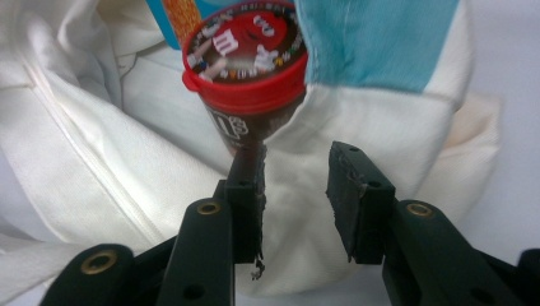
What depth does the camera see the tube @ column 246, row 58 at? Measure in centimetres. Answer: 11.7 centimetres.
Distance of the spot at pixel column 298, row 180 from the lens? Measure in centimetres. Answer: 11.6 centimetres.
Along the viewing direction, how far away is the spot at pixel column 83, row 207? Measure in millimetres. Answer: 149 millimetres.
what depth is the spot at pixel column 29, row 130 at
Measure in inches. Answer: 6.3 inches.
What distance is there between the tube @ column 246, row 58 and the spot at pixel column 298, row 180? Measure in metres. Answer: 0.056 metres.
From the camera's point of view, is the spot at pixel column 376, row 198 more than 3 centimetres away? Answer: Yes.
